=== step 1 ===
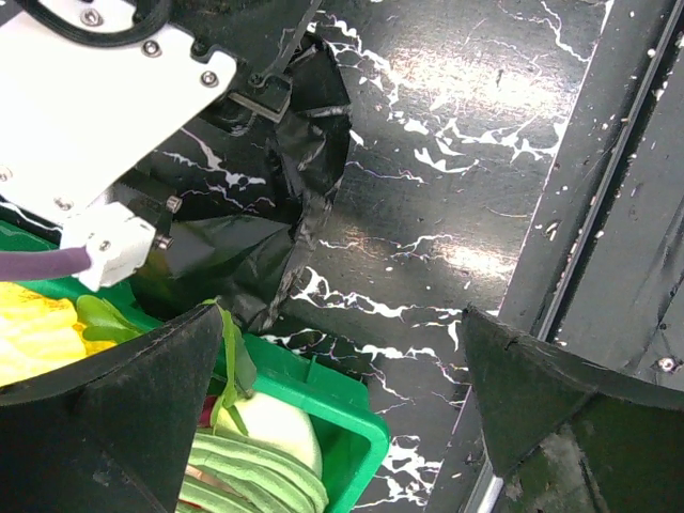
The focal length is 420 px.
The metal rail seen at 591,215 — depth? That's 26.5 cm.
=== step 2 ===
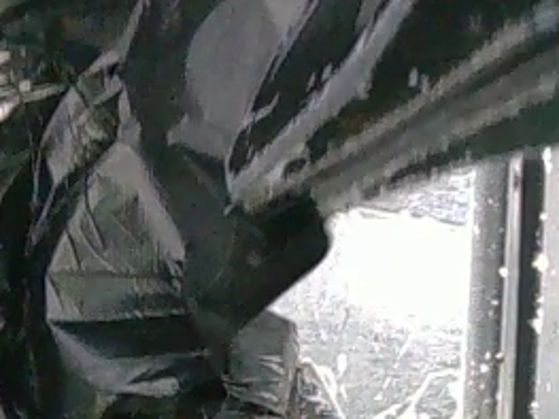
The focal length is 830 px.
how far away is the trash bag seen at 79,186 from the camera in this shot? Close to 15.1 cm.
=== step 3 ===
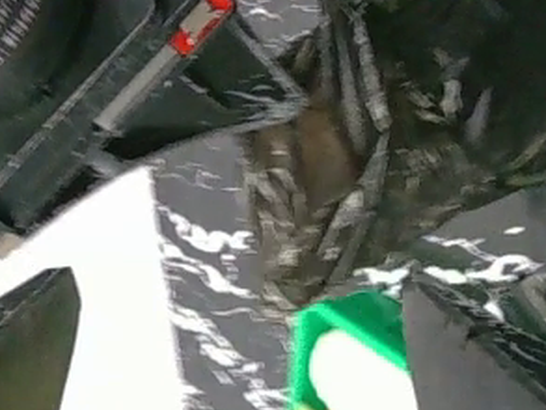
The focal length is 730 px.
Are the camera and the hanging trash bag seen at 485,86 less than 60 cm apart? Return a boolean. True
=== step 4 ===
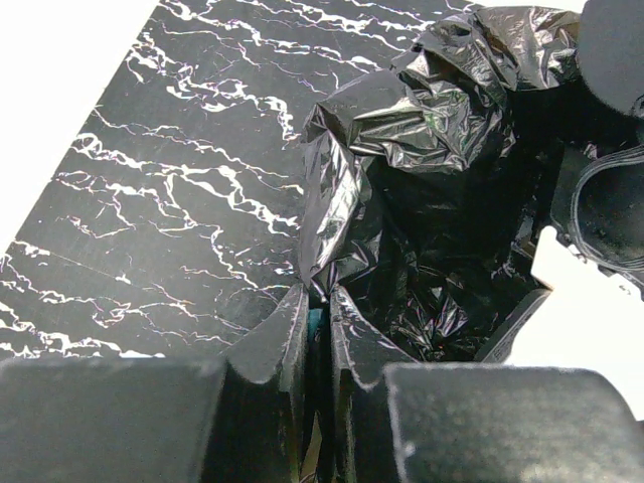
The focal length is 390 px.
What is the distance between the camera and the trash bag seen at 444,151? 15.3 cm, roughly.
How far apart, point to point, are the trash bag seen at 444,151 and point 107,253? Just about 38.8 cm.
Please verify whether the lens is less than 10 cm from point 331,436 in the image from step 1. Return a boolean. False
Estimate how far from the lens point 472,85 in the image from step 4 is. Close to 15.6 cm.
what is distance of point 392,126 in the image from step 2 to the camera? It's about 8.5 cm away.
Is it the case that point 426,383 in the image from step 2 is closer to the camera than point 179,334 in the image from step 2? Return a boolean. False
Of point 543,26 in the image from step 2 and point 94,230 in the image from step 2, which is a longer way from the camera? Point 94,230 in the image from step 2 is the farther one.
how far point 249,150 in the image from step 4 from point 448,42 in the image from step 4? Straight line: 33.2 cm.
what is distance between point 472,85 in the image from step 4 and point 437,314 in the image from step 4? Roughly 18.4 cm.
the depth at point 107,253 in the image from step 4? Around 41.9 cm.
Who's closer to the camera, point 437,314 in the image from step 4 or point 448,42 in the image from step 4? Point 448,42 in the image from step 4 is nearer the lens.
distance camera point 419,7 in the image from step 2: Estimated at 7.0 cm.
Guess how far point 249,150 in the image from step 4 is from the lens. It's 45.9 cm away.
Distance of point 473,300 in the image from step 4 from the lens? The depth is 29.6 cm.
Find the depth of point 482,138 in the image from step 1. I'd say 25.5 cm.
